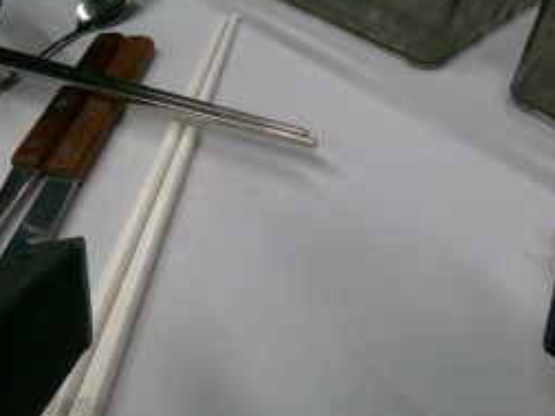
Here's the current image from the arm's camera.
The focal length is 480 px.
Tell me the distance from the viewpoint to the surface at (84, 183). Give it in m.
0.191
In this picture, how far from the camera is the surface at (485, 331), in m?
0.137
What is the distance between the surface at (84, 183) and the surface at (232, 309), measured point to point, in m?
0.087
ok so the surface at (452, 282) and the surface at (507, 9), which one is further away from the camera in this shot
surface at (507, 9)
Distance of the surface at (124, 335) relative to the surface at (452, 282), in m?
0.102
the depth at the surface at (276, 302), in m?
0.149
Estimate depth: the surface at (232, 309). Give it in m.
0.148
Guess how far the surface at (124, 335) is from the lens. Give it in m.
0.144
